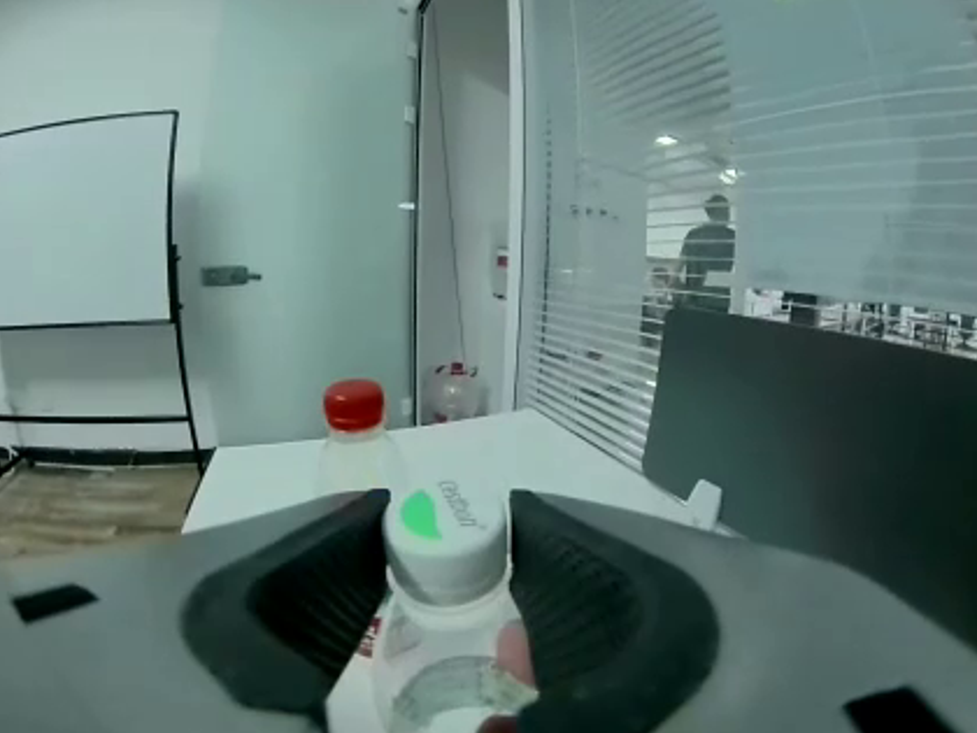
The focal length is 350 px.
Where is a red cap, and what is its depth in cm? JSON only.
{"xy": [352, 403], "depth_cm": 17.5}
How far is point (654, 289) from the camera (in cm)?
48.1
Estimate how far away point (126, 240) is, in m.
1.12
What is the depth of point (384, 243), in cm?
154.6
